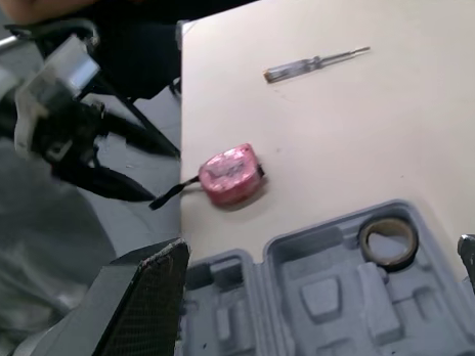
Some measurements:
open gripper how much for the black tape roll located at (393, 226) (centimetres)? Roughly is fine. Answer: 4
